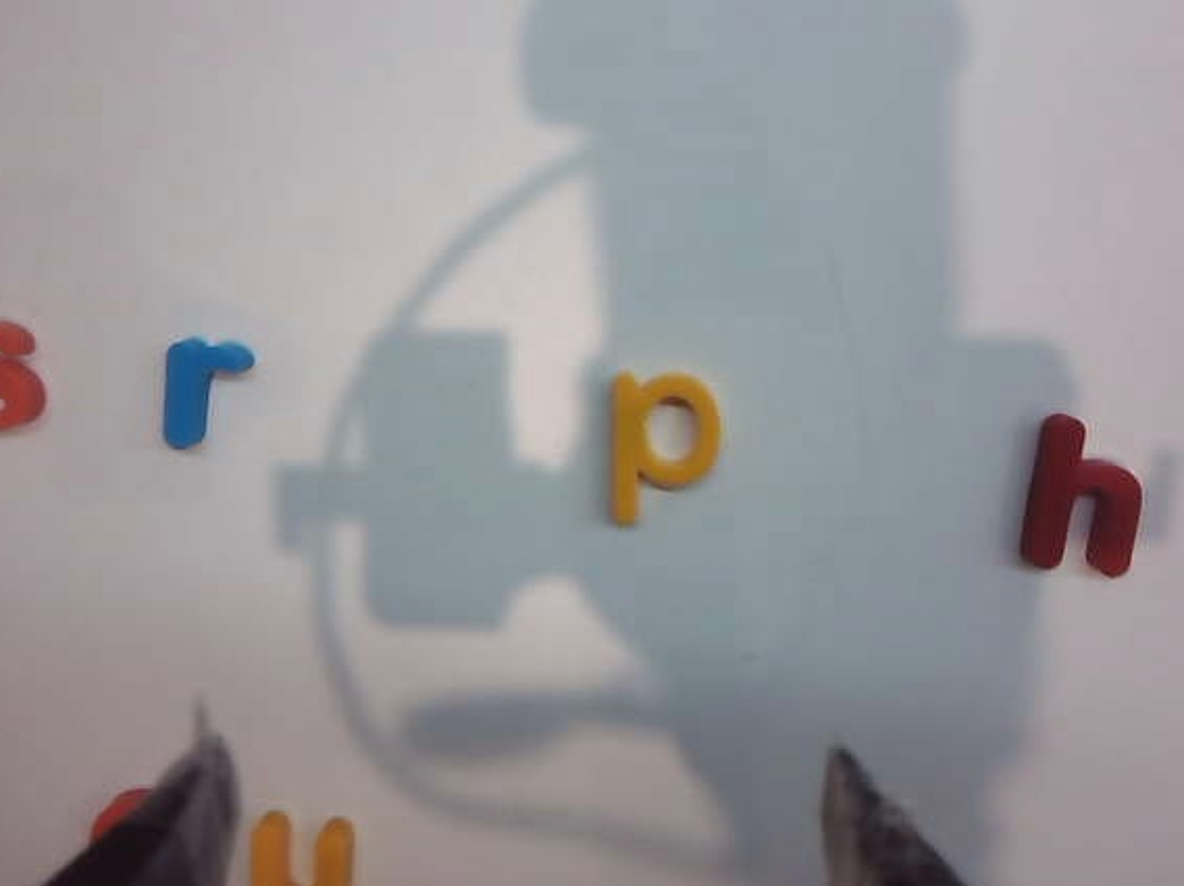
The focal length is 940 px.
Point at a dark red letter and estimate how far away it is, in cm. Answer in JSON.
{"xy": [1066, 477], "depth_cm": 19.3}
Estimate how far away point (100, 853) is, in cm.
7.8
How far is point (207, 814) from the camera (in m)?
0.09
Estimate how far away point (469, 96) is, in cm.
19.4
